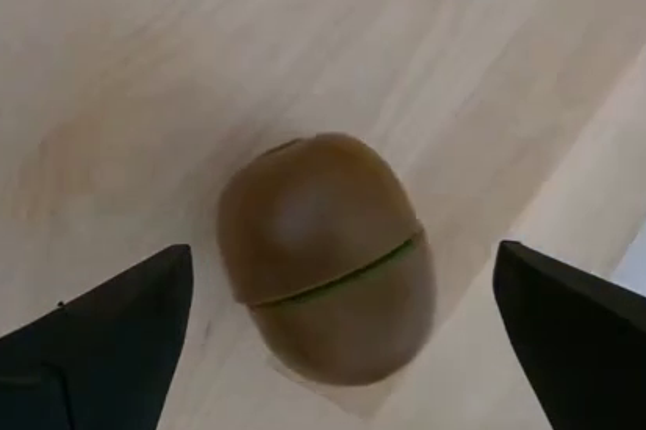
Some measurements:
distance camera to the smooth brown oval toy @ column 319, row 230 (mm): 112
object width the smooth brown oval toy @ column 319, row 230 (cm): 4.6
